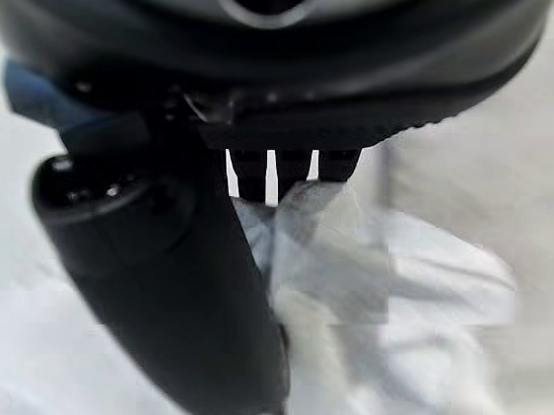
Relative to the camera, the spot at pixel (101, 37) sits at a depth of 4.8 cm.
Looking at the spot at pixel (258, 250) and the spot at pixel (175, 230), what sits nearer the lens is the spot at pixel (175, 230).
Judging by eye, the spot at pixel (486, 329) is 19.7 cm from the camera.
Between the spot at pixel (459, 342) and the spot at pixel (177, 210), the more distant from the lens is the spot at pixel (459, 342).
